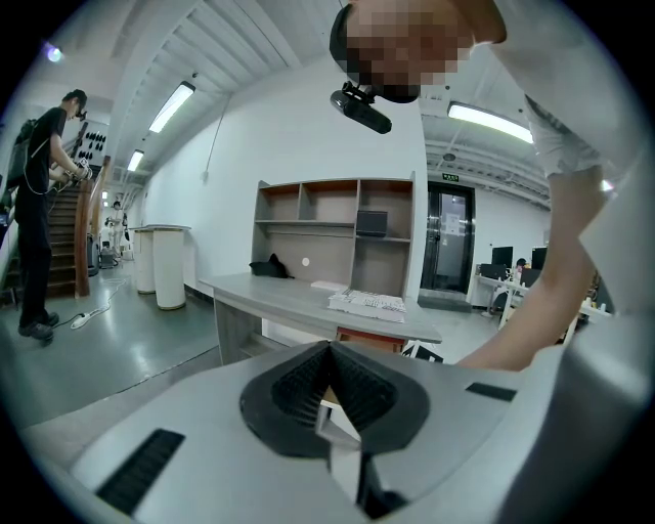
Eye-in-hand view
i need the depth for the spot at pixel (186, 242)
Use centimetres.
147.8 cm
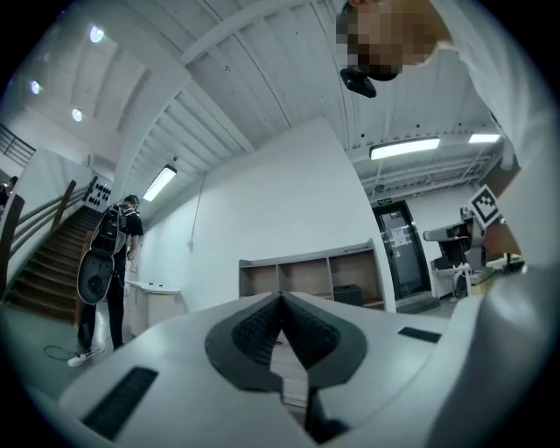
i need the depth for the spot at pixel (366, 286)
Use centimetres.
65.5 cm
